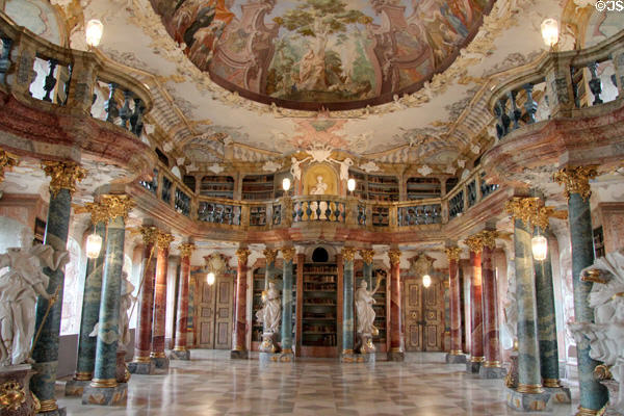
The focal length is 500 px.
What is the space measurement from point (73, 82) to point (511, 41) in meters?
9.15

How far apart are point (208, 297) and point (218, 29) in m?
10.6

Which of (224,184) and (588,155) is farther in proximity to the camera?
(224,184)

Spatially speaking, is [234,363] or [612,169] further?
[234,363]

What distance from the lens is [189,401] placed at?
8781 mm

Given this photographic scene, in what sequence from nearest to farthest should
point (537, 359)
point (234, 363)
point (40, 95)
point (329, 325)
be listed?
1. point (537, 359)
2. point (40, 95)
3. point (234, 363)
4. point (329, 325)

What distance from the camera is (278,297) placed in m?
16.7

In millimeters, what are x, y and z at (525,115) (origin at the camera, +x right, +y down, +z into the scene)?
(5059, -2179, 11844)

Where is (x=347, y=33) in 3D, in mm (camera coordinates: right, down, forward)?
(1086, -5274, 15148)

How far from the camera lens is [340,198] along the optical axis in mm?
15734

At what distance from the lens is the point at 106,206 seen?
9.91 m

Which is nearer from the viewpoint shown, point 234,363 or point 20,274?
point 20,274

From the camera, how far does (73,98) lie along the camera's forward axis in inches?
289

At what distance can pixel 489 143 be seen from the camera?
50.3ft

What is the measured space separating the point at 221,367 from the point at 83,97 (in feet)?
29.8

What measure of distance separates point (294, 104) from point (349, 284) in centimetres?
616

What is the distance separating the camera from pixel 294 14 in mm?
14438

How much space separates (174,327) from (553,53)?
17105 millimetres

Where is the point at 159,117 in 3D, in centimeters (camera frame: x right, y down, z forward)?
(-463, -277, 1522)

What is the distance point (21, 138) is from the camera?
6910mm

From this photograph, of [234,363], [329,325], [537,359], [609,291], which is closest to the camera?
[609,291]

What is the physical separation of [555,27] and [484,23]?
409 cm

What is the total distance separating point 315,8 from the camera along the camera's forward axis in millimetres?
14281
